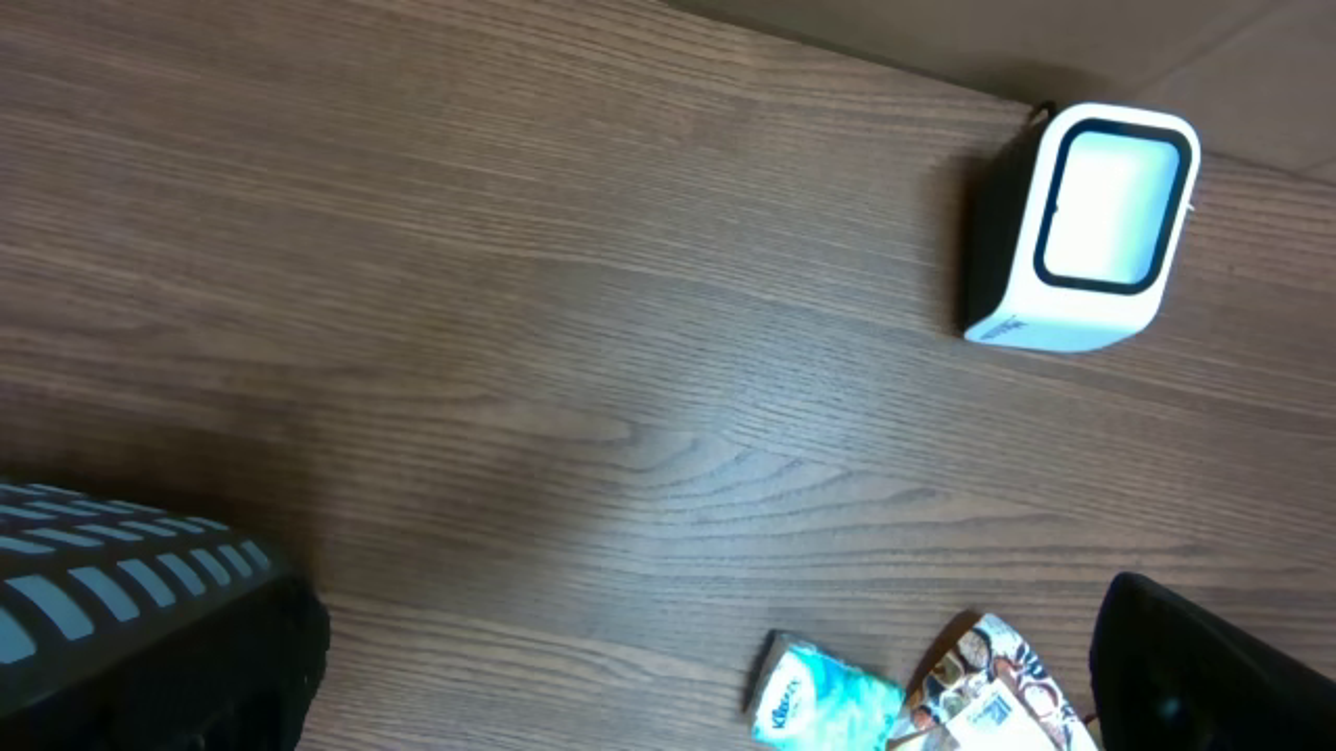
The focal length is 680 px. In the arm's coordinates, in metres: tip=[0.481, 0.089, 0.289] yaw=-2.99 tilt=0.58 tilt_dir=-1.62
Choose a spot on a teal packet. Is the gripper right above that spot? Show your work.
Teal packet: at (823, 706)
Going straight down, the gripper lands at: (601, 492)
Gap right in the picture ≈ 0.119 m
Gap up in the picture ≈ -0.111 m
Picture right, in the arm's axes = (cos(yaw), sin(yaw)) = (cos(-2.99), sin(-2.99)) = (-0.989, -0.151)
Picture up, in the arm's axes = (-sin(yaw), cos(yaw)) = (0.151, -0.989)
Move = gap right × picture right + gap up × picture up = 0.119 × (-0.989, -0.151) + (-0.111) × (0.151, -0.989) = (-0.134, 0.092) m
Goal = tip + move = (0.481, 0.089) + (-0.134, 0.092) = (0.347, 0.181) m
Distance to move = √((-0.134)² + 0.092²) = 0.163 m
Lined up (within 0.02 m)? 0.163 ≥ 0.02, so no
